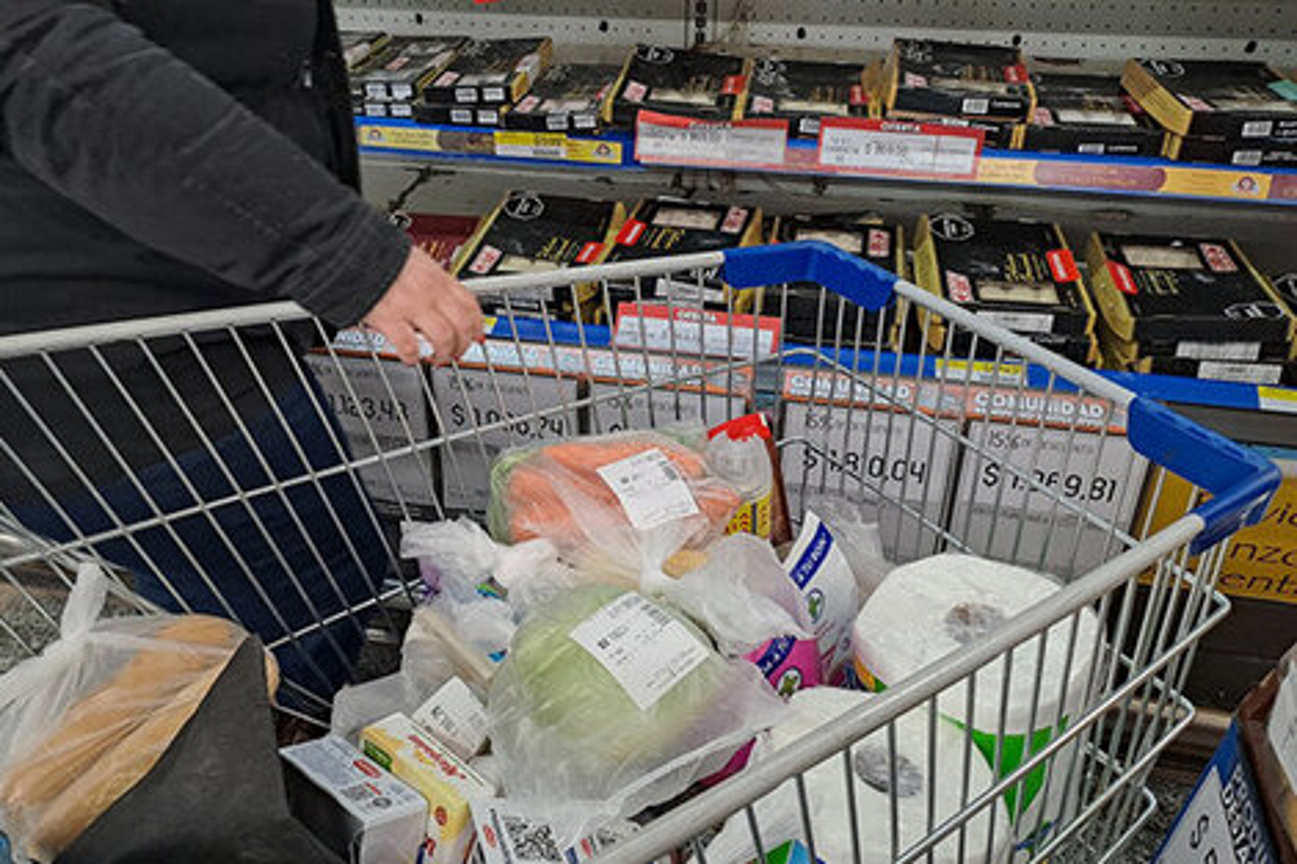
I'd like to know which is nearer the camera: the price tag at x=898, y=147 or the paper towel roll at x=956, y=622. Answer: paper towel roll
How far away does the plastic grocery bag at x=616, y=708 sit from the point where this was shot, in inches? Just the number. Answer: 35.0
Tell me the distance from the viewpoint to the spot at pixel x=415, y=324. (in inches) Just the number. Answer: 33.2
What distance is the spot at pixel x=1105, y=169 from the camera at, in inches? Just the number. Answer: 57.7
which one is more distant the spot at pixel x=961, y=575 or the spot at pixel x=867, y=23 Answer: spot at pixel x=867, y=23
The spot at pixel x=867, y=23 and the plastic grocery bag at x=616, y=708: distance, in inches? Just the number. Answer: 44.7
